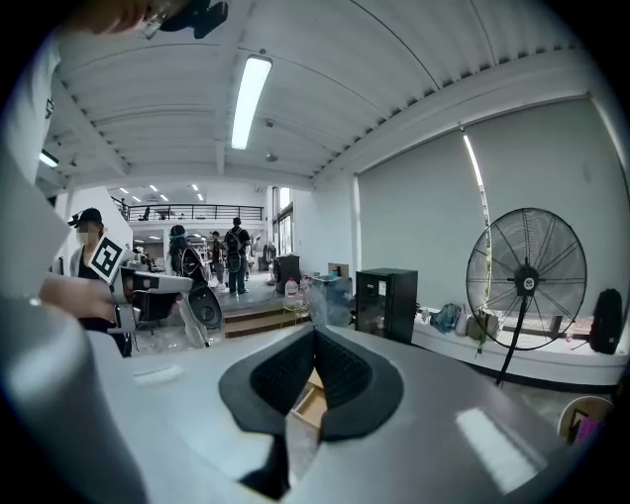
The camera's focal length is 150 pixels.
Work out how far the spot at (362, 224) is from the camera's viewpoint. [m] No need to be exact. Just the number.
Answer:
2.42
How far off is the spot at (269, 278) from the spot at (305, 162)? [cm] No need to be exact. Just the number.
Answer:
397
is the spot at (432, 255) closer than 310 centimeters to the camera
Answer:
yep
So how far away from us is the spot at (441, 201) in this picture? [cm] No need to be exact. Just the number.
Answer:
134
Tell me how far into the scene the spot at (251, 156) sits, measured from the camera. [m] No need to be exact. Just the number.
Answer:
2.22
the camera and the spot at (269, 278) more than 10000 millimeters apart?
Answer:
nope
